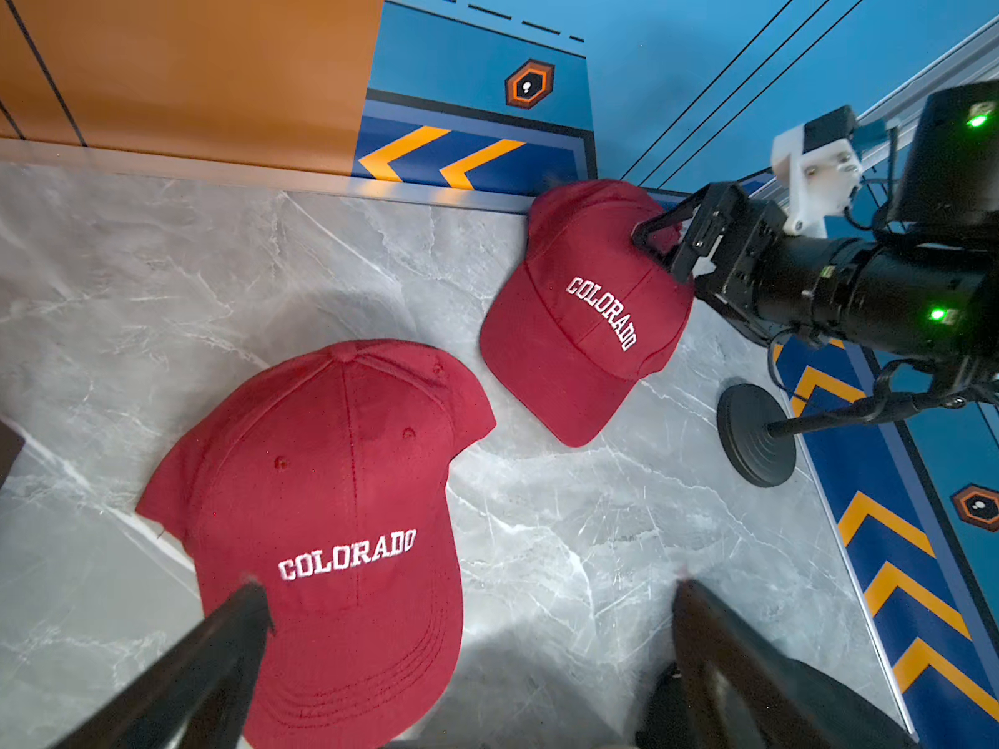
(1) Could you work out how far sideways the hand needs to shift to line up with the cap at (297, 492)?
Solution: 3.6 in left
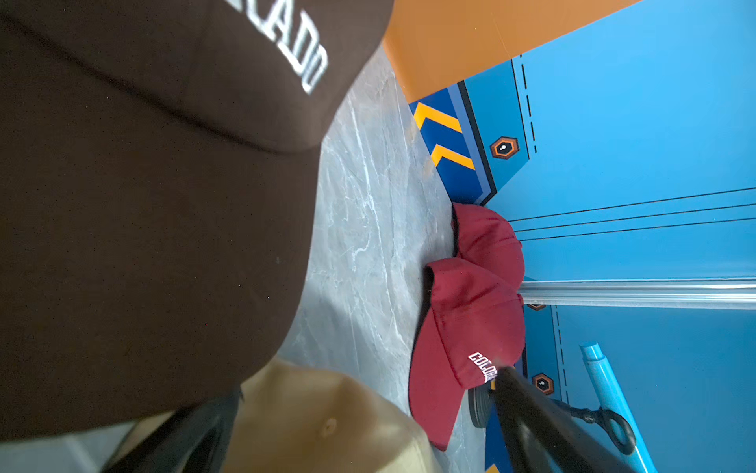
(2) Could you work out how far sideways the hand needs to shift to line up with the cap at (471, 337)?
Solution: 5.0 in right
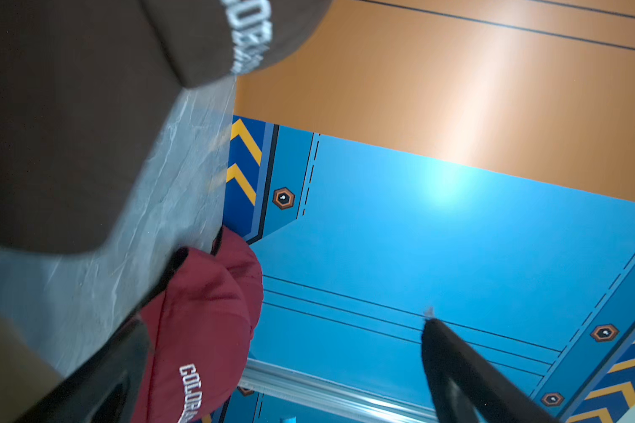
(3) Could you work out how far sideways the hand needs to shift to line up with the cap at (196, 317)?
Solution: 3.8 in left
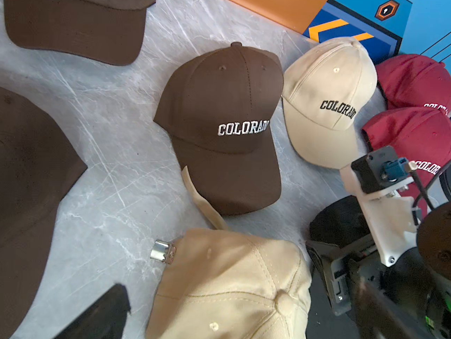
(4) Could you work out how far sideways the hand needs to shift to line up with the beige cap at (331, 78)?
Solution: 5.9 in right
